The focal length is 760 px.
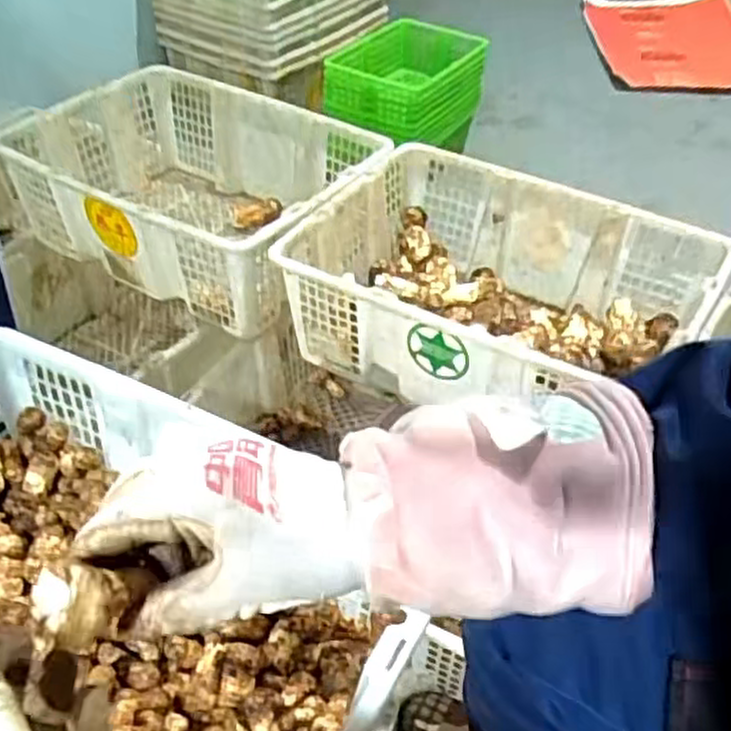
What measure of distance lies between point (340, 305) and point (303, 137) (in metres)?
0.446

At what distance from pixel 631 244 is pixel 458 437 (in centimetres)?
81.2

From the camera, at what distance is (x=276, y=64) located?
1908 mm

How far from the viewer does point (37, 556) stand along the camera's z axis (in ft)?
2.089

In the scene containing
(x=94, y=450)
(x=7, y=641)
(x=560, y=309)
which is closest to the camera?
(x=7, y=641)

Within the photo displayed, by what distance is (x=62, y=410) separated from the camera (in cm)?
71.0

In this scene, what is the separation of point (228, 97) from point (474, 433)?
3.658 feet

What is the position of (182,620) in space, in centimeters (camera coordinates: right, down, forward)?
(-8.2, 11.4, 32.8)

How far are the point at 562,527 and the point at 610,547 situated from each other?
0.078 ft

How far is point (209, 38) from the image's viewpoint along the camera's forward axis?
1.889 metres

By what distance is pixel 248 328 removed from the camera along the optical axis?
1.068 meters

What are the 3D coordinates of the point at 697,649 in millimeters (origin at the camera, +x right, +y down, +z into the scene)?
(166, 142, 366)

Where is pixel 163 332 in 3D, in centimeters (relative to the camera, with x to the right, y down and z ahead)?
(-35.4, -5.2, 135.8)

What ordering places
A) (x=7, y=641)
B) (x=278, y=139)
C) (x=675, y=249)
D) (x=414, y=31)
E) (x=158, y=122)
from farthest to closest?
(x=414, y=31) → (x=158, y=122) → (x=278, y=139) → (x=675, y=249) → (x=7, y=641)

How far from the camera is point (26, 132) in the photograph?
1.216m

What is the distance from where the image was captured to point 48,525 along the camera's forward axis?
2.175 feet

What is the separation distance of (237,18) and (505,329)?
1.150 meters

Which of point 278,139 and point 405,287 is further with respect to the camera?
point 278,139

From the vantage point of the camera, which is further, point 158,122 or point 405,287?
point 158,122

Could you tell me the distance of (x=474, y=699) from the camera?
1.605ft

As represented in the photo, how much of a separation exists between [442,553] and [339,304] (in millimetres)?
629

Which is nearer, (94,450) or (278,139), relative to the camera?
(94,450)

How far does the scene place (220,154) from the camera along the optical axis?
4.586ft
